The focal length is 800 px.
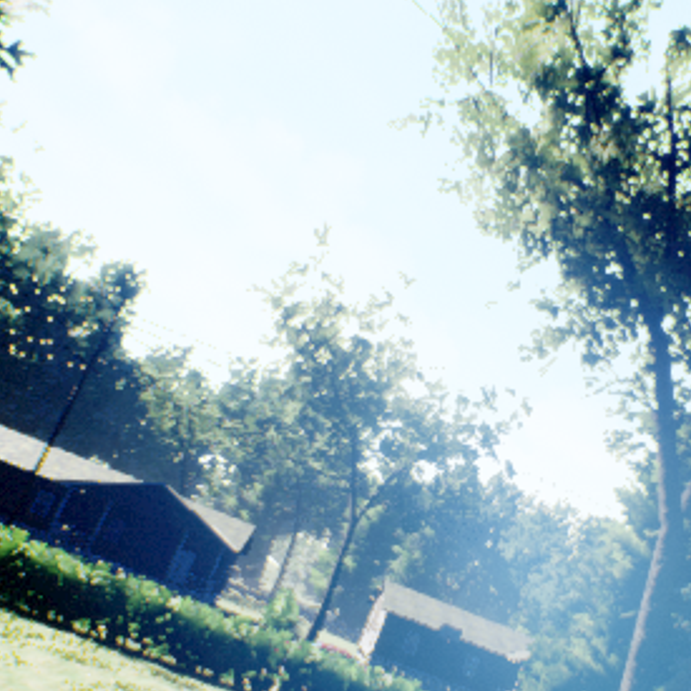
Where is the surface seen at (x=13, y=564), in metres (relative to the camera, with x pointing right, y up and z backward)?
(-10.99, -7.60, -28.63)

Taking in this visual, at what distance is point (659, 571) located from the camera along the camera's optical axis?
16868 millimetres

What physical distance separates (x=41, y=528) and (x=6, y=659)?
40075 mm

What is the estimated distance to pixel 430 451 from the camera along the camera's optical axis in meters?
49.3

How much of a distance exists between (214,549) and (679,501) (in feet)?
146

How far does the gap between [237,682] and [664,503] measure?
54.6ft

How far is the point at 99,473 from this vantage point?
6126cm

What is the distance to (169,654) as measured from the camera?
1065 inches

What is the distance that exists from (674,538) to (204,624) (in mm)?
16851

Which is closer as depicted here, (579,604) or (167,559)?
(167,559)

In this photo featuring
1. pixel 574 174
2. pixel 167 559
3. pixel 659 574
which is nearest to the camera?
pixel 659 574

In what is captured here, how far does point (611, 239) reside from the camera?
19.0 meters

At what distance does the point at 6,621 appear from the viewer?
2398 centimetres

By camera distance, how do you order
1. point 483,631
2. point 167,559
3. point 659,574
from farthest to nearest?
point 483,631, point 167,559, point 659,574

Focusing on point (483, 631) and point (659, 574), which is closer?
point (659, 574)

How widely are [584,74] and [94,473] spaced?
5059cm

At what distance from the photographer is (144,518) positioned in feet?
189

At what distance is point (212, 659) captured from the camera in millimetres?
27136

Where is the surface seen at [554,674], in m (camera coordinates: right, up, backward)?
(7.67, -12.20, -27.60)

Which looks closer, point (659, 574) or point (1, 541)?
point (659, 574)

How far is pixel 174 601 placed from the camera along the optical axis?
2800cm

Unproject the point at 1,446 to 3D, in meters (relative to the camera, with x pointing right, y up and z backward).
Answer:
(-23.07, -7.42, -59.39)

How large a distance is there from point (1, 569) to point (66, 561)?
1.94 m
